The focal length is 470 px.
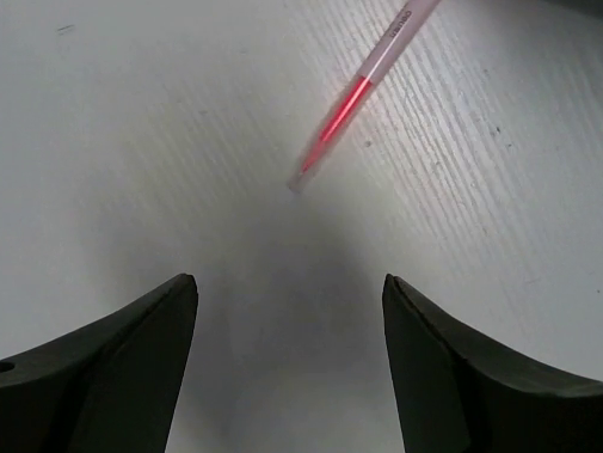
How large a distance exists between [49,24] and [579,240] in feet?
0.805

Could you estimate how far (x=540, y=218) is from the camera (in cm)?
19.6

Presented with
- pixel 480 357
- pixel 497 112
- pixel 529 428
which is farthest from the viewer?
pixel 497 112

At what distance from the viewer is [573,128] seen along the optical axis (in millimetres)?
190

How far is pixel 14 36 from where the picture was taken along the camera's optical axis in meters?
0.205

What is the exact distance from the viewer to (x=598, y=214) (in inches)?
7.61

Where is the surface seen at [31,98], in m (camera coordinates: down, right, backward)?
(-0.057, -0.119, -0.208)

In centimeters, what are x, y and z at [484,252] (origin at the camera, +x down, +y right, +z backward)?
(1.1, 7.9, -20.0)

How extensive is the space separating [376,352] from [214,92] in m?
0.134

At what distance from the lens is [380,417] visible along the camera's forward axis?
0.214m

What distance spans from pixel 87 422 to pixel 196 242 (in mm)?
136

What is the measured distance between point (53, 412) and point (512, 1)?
205 millimetres

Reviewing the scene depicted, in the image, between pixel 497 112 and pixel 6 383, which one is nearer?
pixel 6 383

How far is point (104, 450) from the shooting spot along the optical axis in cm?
8.4

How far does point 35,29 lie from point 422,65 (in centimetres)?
16.6

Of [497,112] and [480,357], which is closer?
[480,357]

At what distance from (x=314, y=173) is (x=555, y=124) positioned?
3.99 inches

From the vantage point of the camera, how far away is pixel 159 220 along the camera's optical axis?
0.690 feet

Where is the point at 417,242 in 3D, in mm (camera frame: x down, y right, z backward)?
(7, 50, -202)

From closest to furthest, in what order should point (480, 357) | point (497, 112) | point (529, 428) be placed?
point (529, 428)
point (480, 357)
point (497, 112)

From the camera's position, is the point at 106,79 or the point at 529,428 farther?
the point at 106,79

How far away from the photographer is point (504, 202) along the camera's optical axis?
19.6cm

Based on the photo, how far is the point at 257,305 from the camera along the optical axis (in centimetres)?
21.2
